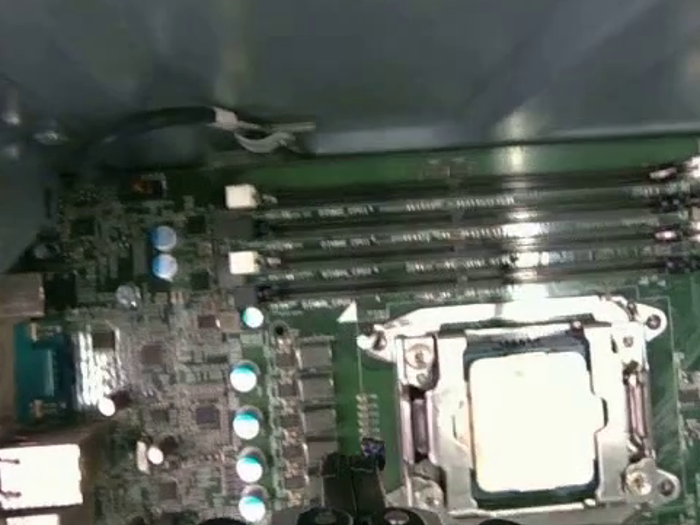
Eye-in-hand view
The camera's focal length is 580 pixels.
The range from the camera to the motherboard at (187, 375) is 19.1 centimeters.
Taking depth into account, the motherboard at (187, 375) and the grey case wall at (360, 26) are 13.3 centimeters apart.
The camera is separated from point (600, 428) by 19.5 centimeters.
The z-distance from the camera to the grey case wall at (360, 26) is 10.1 centimeters.
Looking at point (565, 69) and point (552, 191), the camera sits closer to point (565, 69).
